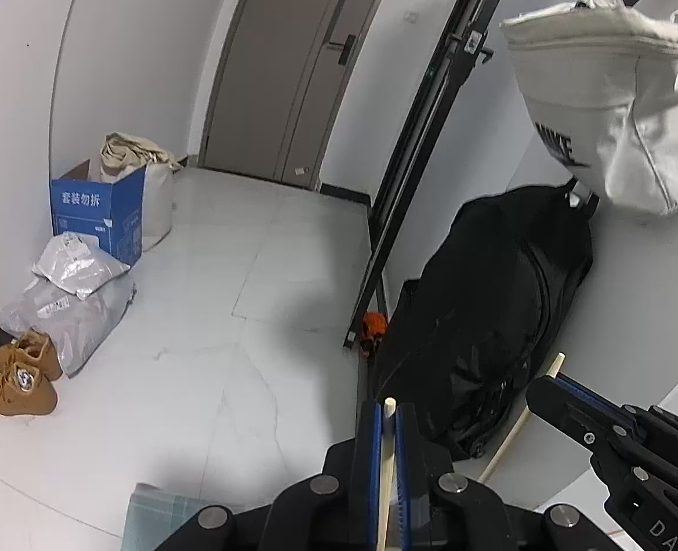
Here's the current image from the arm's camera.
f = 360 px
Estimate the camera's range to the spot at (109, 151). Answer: Estimated at 112.0 cm.
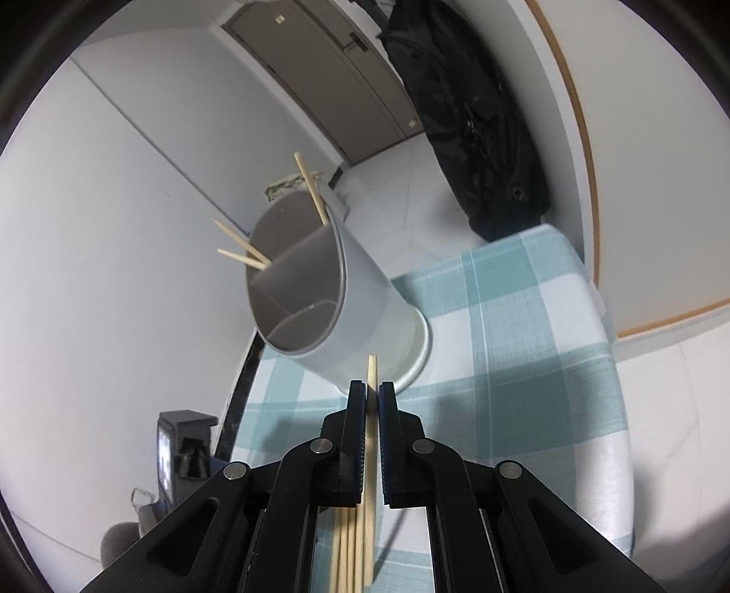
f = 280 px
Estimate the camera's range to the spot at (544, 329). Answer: Estimated at 20.3 cm.
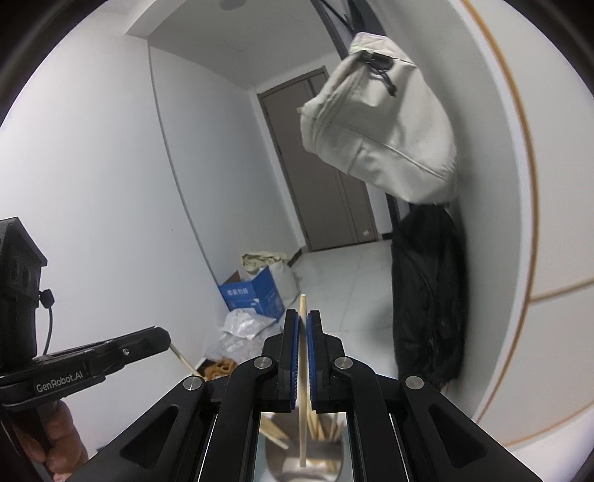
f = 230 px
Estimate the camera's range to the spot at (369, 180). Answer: Estimated at 29.7 cm.
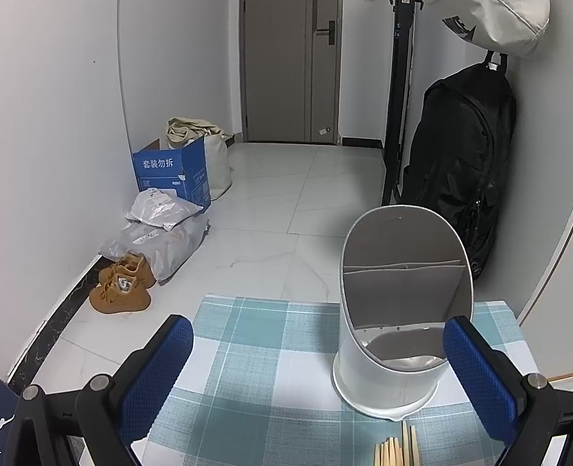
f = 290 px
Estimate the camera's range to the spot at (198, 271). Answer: Estimated at 109.4 cm.
